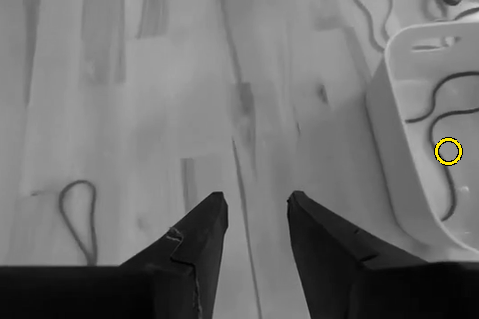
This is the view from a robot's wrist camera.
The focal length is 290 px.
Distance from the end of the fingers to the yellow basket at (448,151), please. Approx. 20.1 cm
